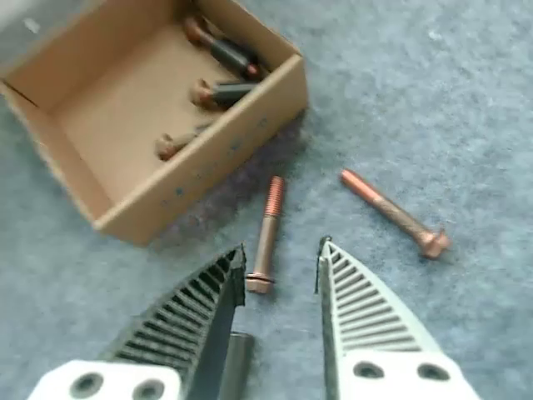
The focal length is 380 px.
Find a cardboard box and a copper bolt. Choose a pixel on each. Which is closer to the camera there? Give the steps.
Cardboard box: at (101, 89), depth ≈ 30.5 cm
Copper bolt: at (431, 242), depth ≈ 20.6 cm
Comparison: 20.6 < 30.5
Closer to the camera: copper bolt
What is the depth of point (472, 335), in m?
0.20
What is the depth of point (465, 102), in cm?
24.1
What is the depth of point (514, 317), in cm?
19.8
